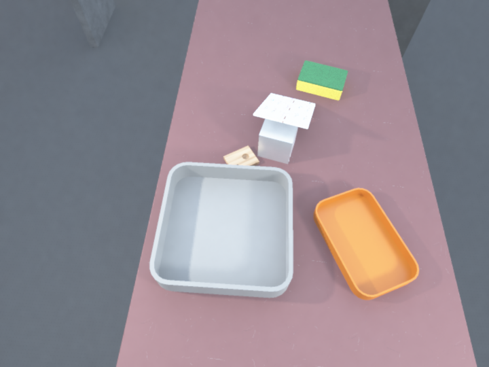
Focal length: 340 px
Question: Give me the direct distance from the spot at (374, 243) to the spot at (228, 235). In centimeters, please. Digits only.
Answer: 28

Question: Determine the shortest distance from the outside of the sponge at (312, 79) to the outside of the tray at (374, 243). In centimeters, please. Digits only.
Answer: 26

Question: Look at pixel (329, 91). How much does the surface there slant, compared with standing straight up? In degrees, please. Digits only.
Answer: 1

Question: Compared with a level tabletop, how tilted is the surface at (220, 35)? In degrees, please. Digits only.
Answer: 0

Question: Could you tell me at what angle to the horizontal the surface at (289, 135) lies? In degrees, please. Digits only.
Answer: 0

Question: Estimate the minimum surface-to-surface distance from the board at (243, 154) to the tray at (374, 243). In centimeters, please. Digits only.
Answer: 16

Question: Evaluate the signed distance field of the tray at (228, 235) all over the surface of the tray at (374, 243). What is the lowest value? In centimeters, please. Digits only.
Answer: 5

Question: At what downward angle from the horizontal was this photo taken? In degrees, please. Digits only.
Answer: 60

